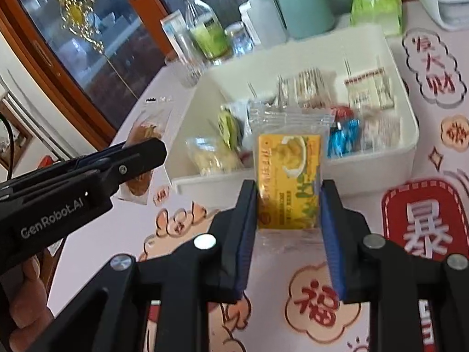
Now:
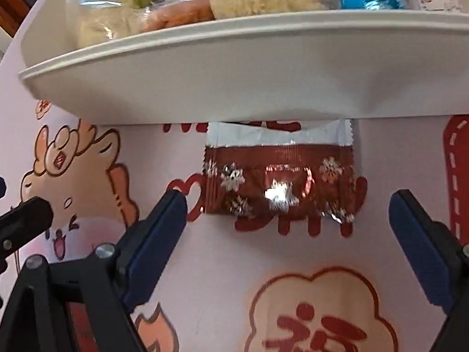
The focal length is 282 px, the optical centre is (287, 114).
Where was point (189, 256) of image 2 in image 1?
[261, 264]
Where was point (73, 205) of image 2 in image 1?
hidden
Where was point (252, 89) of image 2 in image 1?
hidden
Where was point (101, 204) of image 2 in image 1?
hidden
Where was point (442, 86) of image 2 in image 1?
[365, 178]
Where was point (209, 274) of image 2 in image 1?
[270, 271]
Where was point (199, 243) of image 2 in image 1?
[266, 258]
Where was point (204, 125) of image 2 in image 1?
hidden
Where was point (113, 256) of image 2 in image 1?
on the gripper
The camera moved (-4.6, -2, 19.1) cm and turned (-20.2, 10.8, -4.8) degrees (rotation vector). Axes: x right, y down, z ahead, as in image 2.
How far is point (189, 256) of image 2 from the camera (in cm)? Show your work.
Match in image 1: (261, 264)
Lens distortion: too large to triangulate
Depth: about 13.8 cm
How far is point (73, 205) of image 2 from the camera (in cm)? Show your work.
Match in image 1: hidden, so can't triangulate
Depth: about 16.1 cm
